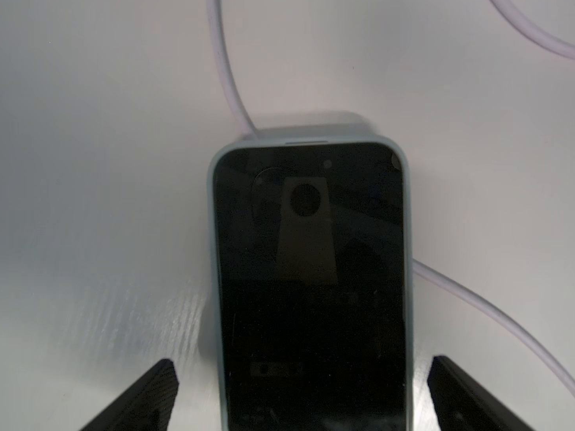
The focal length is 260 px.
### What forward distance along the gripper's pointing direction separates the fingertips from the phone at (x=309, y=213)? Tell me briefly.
About 0.021 m.

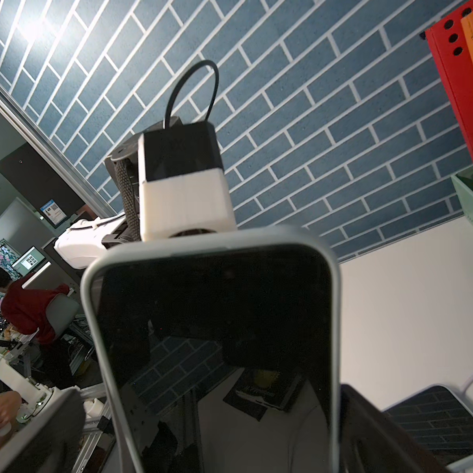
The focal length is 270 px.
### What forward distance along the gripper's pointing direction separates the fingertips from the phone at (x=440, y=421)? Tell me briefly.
About 0.125 m.

